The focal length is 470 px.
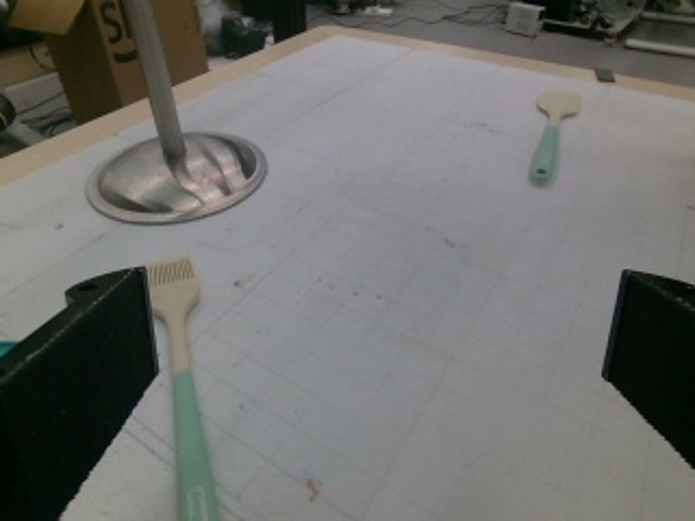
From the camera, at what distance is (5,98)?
1.013 metres

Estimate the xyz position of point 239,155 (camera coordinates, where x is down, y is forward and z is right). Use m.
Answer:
(-0.093, 0.412, -0.095)

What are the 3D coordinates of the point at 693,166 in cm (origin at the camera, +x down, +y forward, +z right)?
(-8.3, 41.9, 30.3)

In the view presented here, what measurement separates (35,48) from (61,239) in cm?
223.9

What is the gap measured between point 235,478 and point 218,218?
200 mm

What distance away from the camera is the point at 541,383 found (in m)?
0.244

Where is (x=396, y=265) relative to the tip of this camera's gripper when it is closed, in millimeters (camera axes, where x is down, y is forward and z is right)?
(-4, 197, 26)

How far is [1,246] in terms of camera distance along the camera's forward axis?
0.320 meters

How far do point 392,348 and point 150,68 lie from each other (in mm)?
261

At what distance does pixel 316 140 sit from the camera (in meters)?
0.447

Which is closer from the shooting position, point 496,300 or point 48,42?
point 496,300

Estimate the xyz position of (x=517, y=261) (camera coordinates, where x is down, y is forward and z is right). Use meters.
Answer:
(0.001, 0.317, 0.113)

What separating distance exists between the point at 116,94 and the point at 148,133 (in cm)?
124.0

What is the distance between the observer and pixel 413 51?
66.1cm

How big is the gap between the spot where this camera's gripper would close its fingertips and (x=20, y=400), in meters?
0.074

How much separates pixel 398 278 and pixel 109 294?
235mm

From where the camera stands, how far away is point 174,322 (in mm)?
262

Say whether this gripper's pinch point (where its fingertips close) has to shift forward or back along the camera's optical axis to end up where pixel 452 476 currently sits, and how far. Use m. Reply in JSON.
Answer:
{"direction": "forward", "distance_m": 0.092}

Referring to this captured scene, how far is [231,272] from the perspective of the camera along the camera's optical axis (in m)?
0.304

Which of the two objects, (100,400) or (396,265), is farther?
(396,265)

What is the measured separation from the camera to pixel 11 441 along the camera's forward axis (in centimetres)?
5.5

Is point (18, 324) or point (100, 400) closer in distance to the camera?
point (100, 400)

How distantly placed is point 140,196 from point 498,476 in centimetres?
31.2

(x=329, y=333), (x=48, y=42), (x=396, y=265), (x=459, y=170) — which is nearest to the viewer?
(x=329, y=333)

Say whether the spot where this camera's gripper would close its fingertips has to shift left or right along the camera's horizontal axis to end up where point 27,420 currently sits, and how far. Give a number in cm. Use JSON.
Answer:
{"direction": "left", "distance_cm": 4.6}

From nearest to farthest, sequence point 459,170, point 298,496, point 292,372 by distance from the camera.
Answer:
point 298,496
point 292,372
point 459,170

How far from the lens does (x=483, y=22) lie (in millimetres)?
2755
